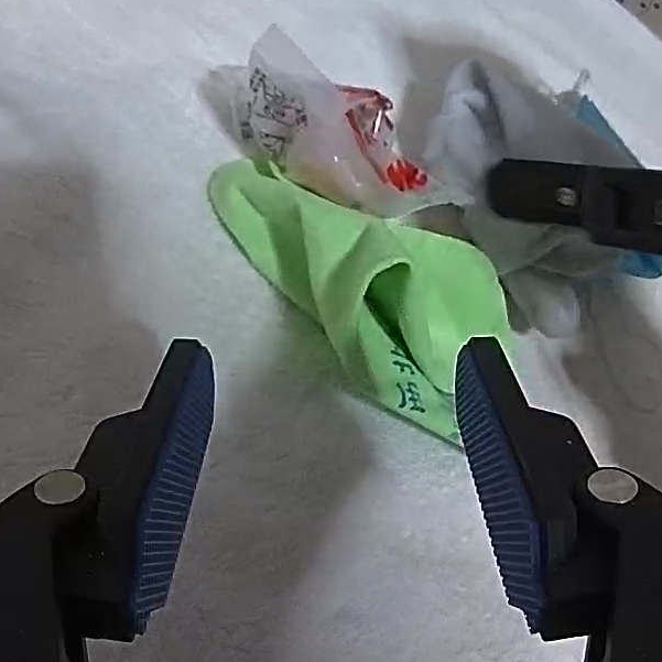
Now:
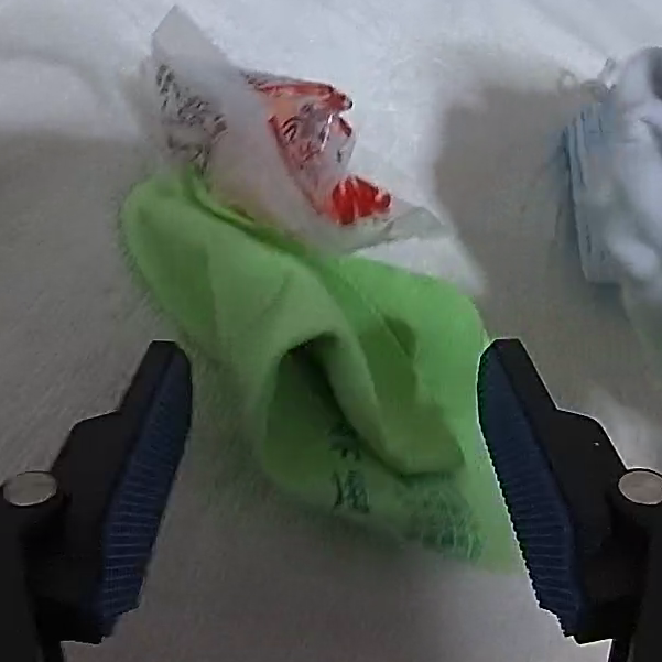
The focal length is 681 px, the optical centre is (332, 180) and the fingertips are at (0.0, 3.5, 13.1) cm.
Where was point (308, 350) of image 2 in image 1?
[378, 284]
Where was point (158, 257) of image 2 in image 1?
[250, 223]
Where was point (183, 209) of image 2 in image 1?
[273, 183]
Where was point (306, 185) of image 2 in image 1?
[373, 162]
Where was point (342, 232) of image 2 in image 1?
[399, 198]
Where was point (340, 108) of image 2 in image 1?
[385, 108]
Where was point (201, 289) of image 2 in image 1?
[293, 244]
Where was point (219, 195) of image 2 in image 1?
[294, 174]
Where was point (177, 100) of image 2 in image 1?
[265, 98]
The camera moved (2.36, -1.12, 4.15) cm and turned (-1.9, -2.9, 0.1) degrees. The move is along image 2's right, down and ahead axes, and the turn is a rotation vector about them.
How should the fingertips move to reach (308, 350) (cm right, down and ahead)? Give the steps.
In image 1: (378, 284)
Lens distortion: small
With the camera's turn undone = (378, 284) rotated by (1.9, 2.9, -0.1) degrees = (413, 261)
Shift in x = 413 - 308 = 105 px
Pixels from centre = 413 - 332 = 81 px
Depth = (focal length * move right - pixels from centre * move ahead) / shift = (681 * 2.36 - 81 * 4.15) / 105 = (1607.16 - 336.15) / 105 = 1271.01 / 105 = 12.1 cm
Right of the camera = (x - centre x) * depth / focal length = (308 - 332) * 12.1 / 681 = -0.4 cm
Down from the camera = (y - centre y) * depth / focal length = (350 - 180) * 12.1 / 681 = 3.0 cm
Offset = (right, down, depth) - fingertips = (-0.4, 3.0, 12.1) - (0.0, 3.5, 13.1) = (-0.4, -0.5, -1.0) cm
Would the fingertips close on that exact spot? yes
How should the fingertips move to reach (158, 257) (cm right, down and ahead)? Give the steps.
In image 1: (250, 223)
Lens distortion: small
With the camera's turn undone = (250, 223) rotated by (1.9, 2.9, -0.1) degrees = (285, 200)
Shift in x = 285 - 158 = 127 px
Pixels from centre = 285 - 332 = -47 px
Depth = (focal length * move right - pixels from centre * move ahead) / shift = (681 * 2.36 - (-47) * 4.15) / 127 = (1607.16 - (-195.05)) / 127 = 1802.21 / 127 = 14.2 cm
Right of the camera = (x - centre x) * depth / focal length = (158 - 332) * 14.2 / 681 = -3.6 cm
Down from the camera = (y - centre y) * depth / focal length = (257 - 180) * 14.2 / 681 = 1.6 cm
Offset = (right, down, depth) - fingertips = (-3.6, 1.6, 14.2) - (0.0, 3.5, 13.1) = (-3.6, -1.9, 1.1) cm
Would the fingertips close on that exact spot? no
